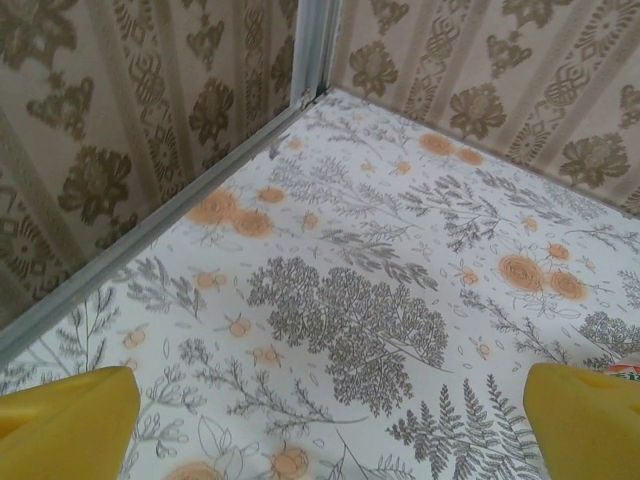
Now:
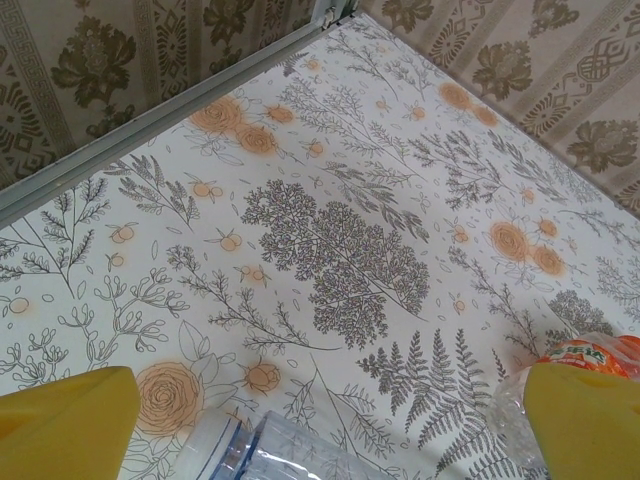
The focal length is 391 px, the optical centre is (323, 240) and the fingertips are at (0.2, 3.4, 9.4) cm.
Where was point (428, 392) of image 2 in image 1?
[470, 451]
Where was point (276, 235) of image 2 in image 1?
[283, 312]
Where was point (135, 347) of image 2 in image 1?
[156, 453]
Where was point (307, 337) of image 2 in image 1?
[330, 412]
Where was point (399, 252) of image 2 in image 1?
[410, 306]
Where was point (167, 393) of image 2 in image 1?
out of view
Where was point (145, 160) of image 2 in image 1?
[149, 262]
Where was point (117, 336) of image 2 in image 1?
[137, 445]
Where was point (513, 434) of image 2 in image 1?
out of view
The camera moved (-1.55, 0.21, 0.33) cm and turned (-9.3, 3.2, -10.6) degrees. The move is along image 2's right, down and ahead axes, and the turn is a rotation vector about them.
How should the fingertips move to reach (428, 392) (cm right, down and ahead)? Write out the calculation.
Same point in image 1: (470, 451)
Lens distortion: small
Without the rotation = (470, 451) rotated by (9.3, -3.2, 10.6) degrees = (404, 392)
Shift in x = 404 − 428 = -24 px
Pixels from centre = 404 − 323 = 81 px
Depth = (focal length × move right − pixels from centre × move ahead) ÷ shift = (391 × (-1.55) − 81 × 0.33) ÷ (-24) = (-606.05 − 26.73) ÷ (-24) = -632.78 ÷ (-24) = 26.4 cm
Right of the camera = (x − centre x) × depth ÷ focal length = (428 − 323) × 26.4 ÷ 391 = 7.1 cm
Down from the camera = (y − centre y) × depth ÷ focal length = (392 − 240) × 26.4 ÷ 391 = 10.3 cm
Offset = (right, down, depth) − fingertips = (7.1, 10.3, 26.4) − (0.2, 3.4, 9.4) = (6.9, 6.9, 17.0) cm
Between the fingers? no
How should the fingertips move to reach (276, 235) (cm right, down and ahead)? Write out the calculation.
Same point in image 1: (283, 312)
Lens distortion: small
Without the rotation = (283, 312) rotated by (9.3, -3.2, 10.6) degrees = (255, 238)
Shift in x = 255 − 276 = -21 px
Pixels from centre = 255 − 323 = -68 px
Depth = (focal length × move right − pixels from centre × move ahead) ÷ shift = (391 × (-1.55) − (-68) × 0.33) ÷ (-21) = (-606.05 − (-22.44)) ÷ (-21) = -583.61 ÷ (-21) = 27.8 cm
Right of the camera = (x − centre x) × depth ÷ focal length = (276 − 323) × 27.8 ÷ 391 = -3.3 cm
Down from the camera = (y − centre y) × depth ÷ focal length = (235 − 240) × 27.8 ÷ 391 = -0.4 cm
Offset = (right, down, depth) − fingertips = (-3.3, -0.4, 27.8) − (0.2, 3.4, 9.4) = (-3.5, -3.8, 18.4) cm
Between the fingers? no
